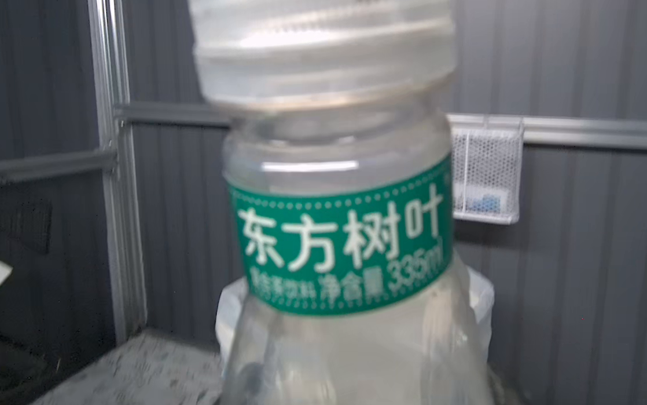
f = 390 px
- distance camera to point (44,399): 77 cm
- larger camera distance point (81,54) or point (570,84): point (81,54)
- Distance (point (406,239), point (175,391)): 81 cm
- distance between point (44,399) and point (527,181): 88 cm
- lens-to-point (21,98) distance: 75 cm
